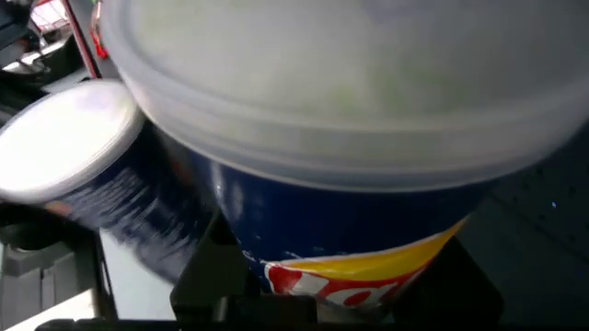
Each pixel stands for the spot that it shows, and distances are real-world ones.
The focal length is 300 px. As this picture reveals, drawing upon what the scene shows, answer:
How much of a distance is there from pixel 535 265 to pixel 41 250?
2.268 feet

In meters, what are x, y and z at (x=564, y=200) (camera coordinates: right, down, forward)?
(0.227, 0.028, 0.248)

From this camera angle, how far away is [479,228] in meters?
0.282

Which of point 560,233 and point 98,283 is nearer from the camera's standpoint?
point 560,233

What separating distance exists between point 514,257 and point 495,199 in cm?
6.1

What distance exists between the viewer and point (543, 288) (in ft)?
0.801

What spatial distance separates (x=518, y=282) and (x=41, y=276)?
0.652 metres

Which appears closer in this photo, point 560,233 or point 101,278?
point 560,233

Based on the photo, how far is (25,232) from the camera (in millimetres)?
484

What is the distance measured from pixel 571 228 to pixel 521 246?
0.040m

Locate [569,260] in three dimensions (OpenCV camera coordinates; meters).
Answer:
(0.237, 0.080, 0.255)

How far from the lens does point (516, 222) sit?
0.924 feet

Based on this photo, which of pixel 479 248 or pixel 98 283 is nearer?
pixel 479 248

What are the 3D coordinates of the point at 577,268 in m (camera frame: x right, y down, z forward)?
(0.239, 0.085, 0.250)

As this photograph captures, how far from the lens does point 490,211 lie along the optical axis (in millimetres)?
292

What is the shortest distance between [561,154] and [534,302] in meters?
0.120

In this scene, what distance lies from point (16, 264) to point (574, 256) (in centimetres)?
75.2

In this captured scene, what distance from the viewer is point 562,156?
233 mm

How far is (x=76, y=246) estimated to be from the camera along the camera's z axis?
0.525 m

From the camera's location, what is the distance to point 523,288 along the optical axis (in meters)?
0.246

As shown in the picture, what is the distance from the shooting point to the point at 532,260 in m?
0.259
